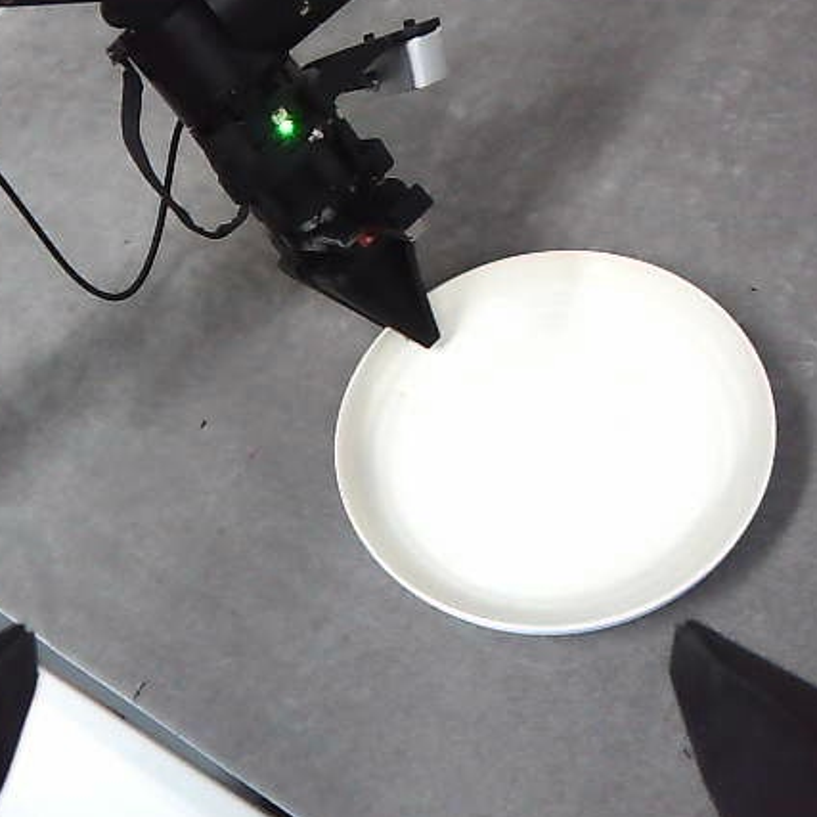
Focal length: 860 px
The side of the image the green light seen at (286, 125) must move toward to reach the white plate seen at (550, 469) is the right.
The way the white plate seen at (550, 469) must go, vertically in the frame, to land at the green light is up.
